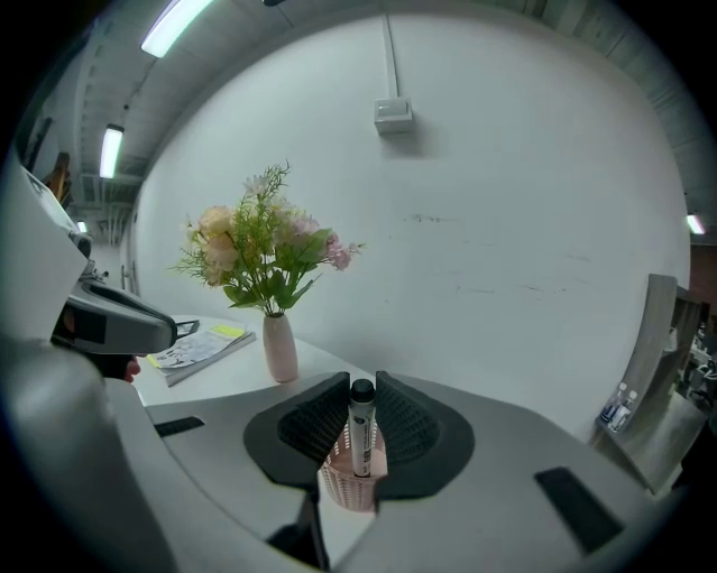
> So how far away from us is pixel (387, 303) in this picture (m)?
Looks like 0.391 metres.
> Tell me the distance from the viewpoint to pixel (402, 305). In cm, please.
Roughly 38.2 centimetres from the viewpoint.
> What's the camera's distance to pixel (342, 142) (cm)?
Roughly 36.5 centimetres from the viewpoint.
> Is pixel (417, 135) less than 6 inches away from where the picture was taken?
No.
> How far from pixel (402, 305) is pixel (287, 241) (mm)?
Around 277 millimetres, point to point.
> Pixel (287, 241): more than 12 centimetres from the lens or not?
Yes.
